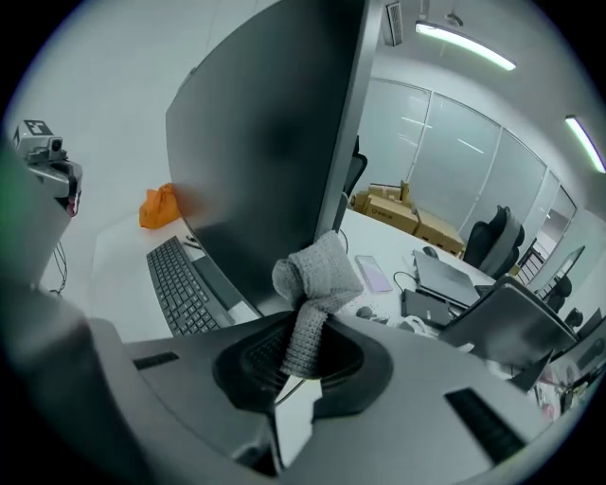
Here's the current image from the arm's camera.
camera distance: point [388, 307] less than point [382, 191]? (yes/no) yes
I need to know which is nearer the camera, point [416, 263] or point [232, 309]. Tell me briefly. Going with point [232, 309].
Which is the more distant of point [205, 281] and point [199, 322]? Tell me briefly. Point [205, 281] sits farther back.
